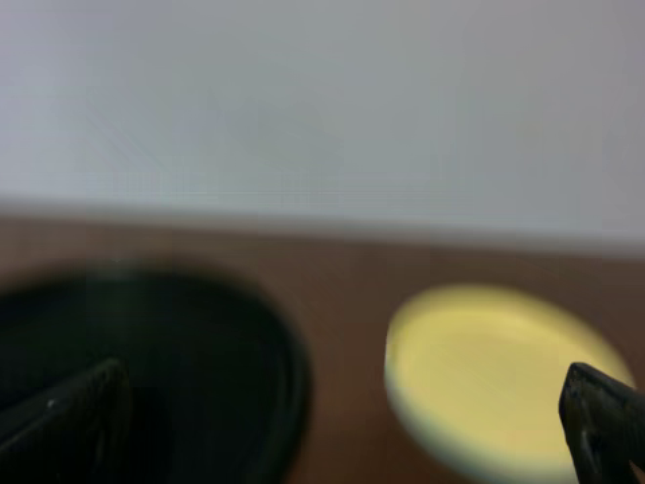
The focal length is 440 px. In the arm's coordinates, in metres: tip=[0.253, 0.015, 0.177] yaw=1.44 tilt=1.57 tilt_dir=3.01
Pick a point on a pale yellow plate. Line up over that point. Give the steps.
Pale yellow plate: at (485, 344)
Going straight down, the gripper lands: below the image
Offset right in the image ≈ 0.133 m
Offset up in the image ≈ 0.253 m
Image right, in the arm's axes = (cos(yaw), sin(yaw)) = (cos(1.44), sin(1.44)) = (0.130, 0.991)
Image up, in the arm's axes = (-sin(yaw), cos(yaw)) = (-0.991, 0.130)
Move = offset right * image right + offset up * image up = 0.133 * (0.130, 0.991) + 0.253 * (-0.991, 0.130) = (-0.233, 0.165) m
Target = tip + move = (0.253, 0.015) + (-0.233, 0.165) = (0.020, 0.180) m
Length of the move = sqrt((-0.233)^2 + 0.165^2) = 0.286 m
Already lined up (within 0.02 m)? 0.286 >= 0.02, so no
